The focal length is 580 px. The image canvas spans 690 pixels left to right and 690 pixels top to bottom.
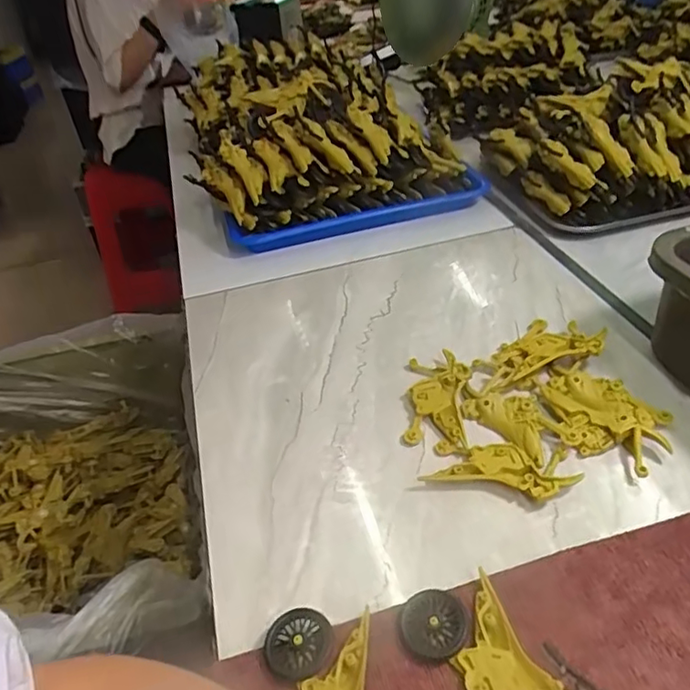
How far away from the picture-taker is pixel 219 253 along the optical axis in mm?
677

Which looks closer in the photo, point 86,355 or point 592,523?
point 592,523

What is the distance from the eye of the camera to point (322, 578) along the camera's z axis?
361 mm

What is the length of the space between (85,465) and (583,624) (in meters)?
0.655

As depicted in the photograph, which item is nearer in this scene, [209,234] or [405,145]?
[405,145]

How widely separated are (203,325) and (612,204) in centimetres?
45.9

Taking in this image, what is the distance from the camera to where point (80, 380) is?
0.772m

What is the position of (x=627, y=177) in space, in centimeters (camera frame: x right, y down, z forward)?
(29.7, -17.6, 60.7)

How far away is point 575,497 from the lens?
0.392 metres

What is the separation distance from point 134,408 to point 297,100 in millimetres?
476

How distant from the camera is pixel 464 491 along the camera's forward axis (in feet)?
1.304

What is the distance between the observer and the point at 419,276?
2.019 feet

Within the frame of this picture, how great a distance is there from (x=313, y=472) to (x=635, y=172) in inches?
18.40

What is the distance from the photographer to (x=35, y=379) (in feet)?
2.455

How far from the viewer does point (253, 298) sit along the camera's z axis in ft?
2.045

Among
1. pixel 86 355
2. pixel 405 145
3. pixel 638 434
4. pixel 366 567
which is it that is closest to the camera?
pixel 366 567

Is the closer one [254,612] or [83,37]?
[254,612]

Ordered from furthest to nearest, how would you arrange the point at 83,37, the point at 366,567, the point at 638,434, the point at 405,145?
the point at 83,37, the point at 405,145, the point at 638,434, the point at 366,567

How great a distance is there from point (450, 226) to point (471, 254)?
69 mm

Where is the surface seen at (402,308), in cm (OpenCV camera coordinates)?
(5.8, -3.7, 57.7)

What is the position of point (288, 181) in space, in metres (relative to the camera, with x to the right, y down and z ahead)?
(-0.063, -0.181, 0.638)

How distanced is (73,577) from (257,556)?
16.61 inches

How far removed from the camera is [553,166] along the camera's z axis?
63.0 cm
